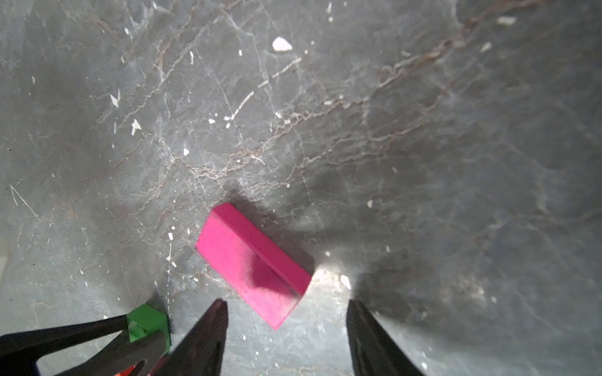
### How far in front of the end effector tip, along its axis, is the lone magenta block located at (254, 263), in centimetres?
1.2 centimetres

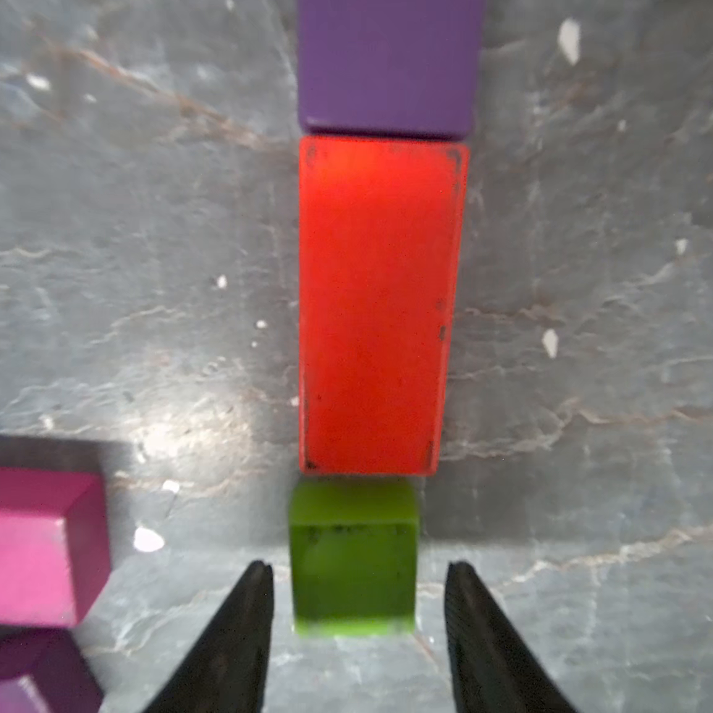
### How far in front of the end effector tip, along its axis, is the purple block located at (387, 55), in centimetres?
1.6 centimetres

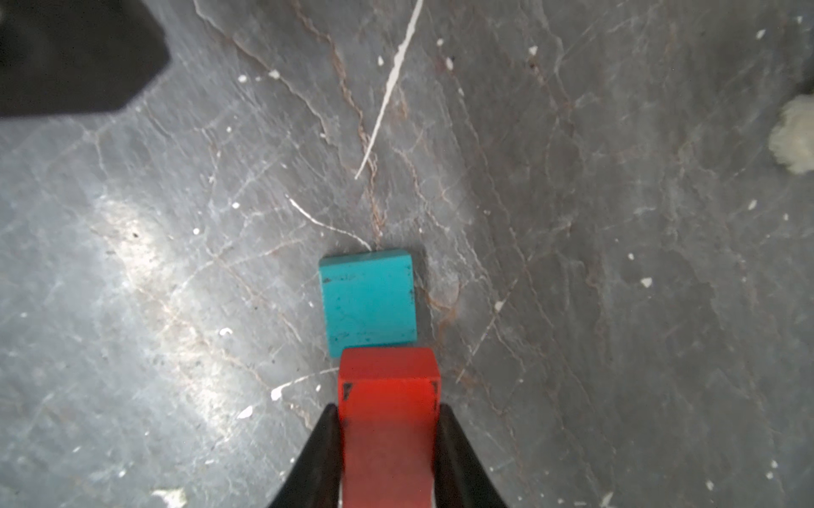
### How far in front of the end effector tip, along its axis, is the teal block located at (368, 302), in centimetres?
1.4 centimetres

